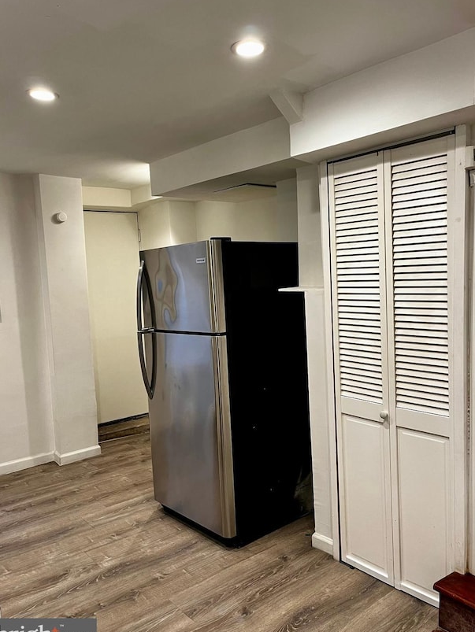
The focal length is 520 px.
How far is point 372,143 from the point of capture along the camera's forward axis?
226 centimetres

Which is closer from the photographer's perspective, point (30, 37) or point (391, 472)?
point (30, 37)

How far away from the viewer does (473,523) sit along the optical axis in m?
2.14

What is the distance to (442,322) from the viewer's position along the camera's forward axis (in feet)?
7.01

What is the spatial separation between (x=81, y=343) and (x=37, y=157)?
1.57 meters

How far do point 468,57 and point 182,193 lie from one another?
224cm

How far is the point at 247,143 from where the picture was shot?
2989 mm

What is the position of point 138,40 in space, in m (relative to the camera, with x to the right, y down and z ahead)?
(-0.35, -0.96, 1.82)

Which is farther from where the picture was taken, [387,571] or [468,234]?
[387,571]

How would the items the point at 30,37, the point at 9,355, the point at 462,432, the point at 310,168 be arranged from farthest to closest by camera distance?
the point at 9,355 > the point at 310,168 > the point at 462,432 > the point at 30,37

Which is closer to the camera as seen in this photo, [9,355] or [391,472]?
[391,472]

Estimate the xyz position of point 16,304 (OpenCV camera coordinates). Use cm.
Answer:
(-178, -10, 421)

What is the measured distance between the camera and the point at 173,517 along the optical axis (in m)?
3.30

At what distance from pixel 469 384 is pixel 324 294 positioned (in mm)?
822

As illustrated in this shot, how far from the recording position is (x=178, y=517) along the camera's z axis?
328 centimetres

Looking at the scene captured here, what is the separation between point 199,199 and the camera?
4146 mm

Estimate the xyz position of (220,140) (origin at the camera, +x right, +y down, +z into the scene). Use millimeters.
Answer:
(-106, -1073, 3175)

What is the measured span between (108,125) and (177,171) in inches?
29.9

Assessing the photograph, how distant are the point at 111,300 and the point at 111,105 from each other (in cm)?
305

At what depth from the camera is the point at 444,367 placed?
7.05 ft

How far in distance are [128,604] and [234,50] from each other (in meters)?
2.44

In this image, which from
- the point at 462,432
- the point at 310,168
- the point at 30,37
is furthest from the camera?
the point at 310,168

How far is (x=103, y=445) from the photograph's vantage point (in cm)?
477
